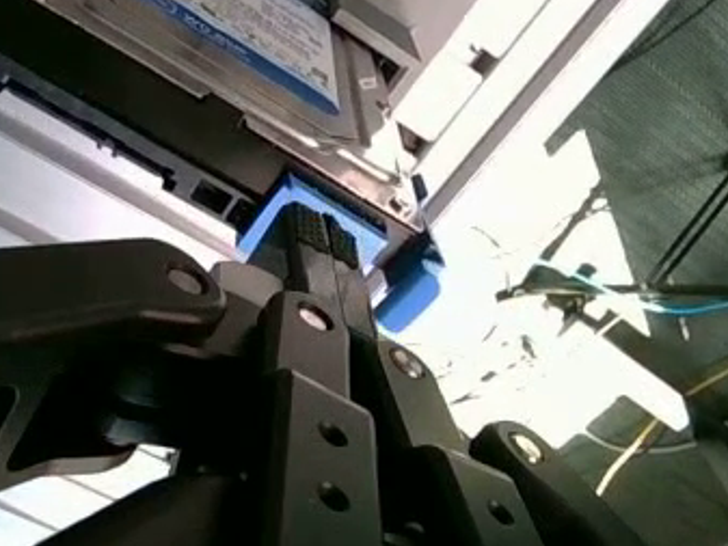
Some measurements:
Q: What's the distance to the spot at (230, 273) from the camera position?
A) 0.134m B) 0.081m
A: A
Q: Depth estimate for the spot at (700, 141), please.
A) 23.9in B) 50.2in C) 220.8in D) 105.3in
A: B
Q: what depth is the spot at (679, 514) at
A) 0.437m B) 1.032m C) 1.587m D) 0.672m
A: C
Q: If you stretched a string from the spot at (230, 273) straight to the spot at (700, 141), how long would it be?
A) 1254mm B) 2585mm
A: A
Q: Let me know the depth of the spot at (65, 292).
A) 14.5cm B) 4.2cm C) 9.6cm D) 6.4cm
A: C
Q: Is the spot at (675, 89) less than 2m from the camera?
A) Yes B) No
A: A
